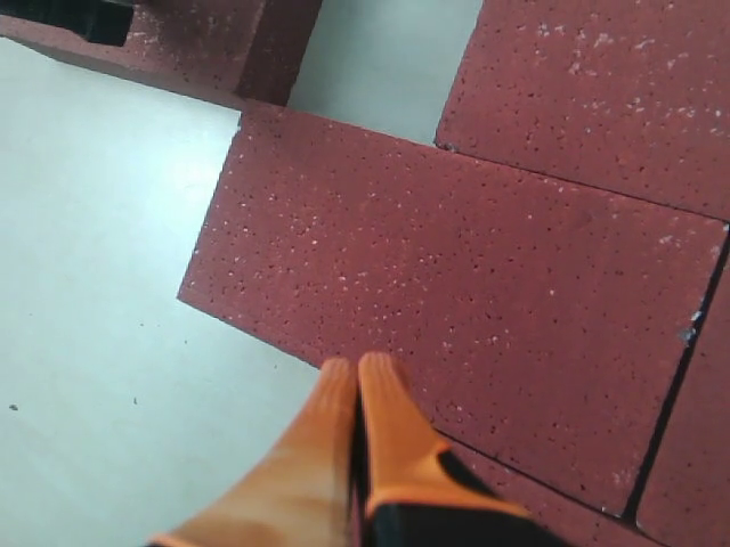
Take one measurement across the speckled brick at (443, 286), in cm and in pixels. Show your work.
Real span ≈ 23.7 cm
Endpoints: (212, 202), (674, 370)
Apparent span = √((674 − 212)² + (370 − 202)²) = 492 px
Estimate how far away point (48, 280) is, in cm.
43.4
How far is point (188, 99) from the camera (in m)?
0.393
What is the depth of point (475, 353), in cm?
24.7
